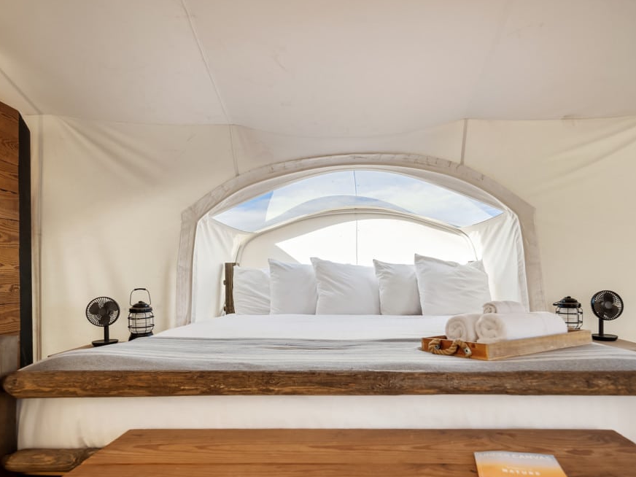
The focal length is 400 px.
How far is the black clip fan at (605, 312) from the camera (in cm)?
237.3
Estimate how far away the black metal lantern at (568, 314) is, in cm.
238.5
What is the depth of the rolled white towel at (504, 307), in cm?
152.1
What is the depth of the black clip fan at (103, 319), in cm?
245.5
